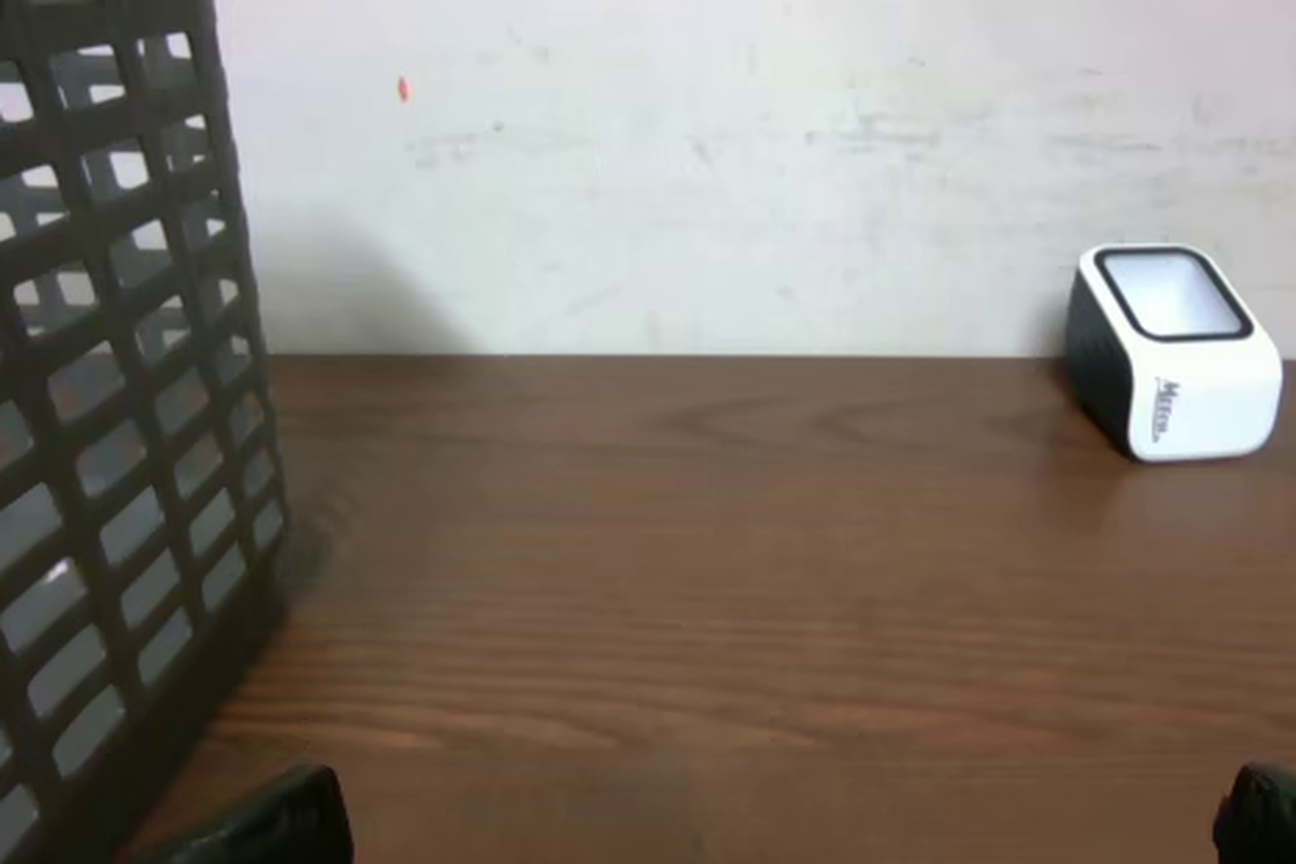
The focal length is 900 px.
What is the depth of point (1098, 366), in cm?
52.1
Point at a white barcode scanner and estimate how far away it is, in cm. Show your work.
Pixel: (1172, 358)
Edges: (1064, 354), (1278, 354)
Apparent span = 1278 - 1064 = 214 px
Real span ≈ 11.9 cm
Depth = focal length × real span / apparent span = 900 × 11.9 / 214 = 50.0 cm
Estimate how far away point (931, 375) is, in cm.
59.2
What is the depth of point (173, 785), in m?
0.299
